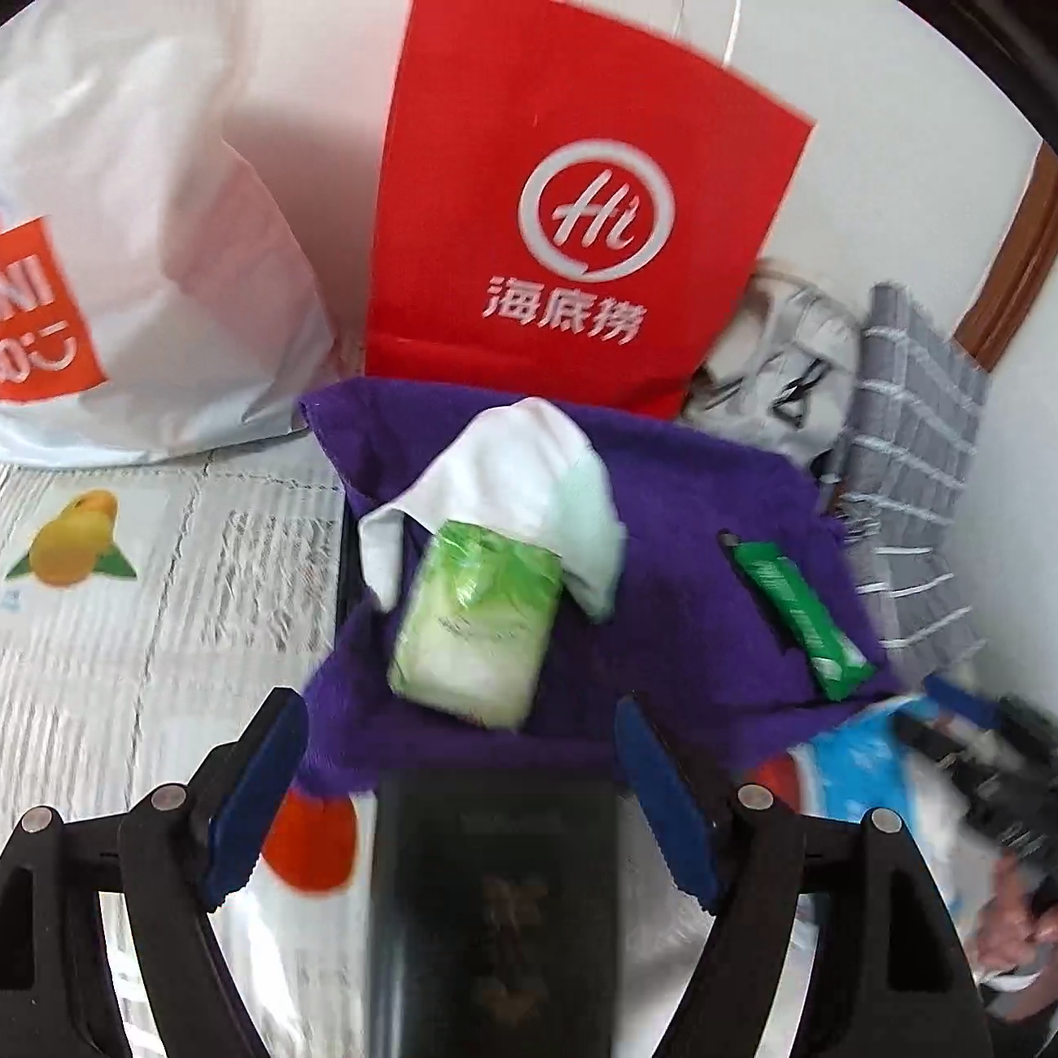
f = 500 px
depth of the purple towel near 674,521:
0.305 m
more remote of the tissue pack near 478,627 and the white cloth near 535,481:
The white cloth
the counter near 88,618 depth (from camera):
0.196 m
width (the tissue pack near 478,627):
0.059 m
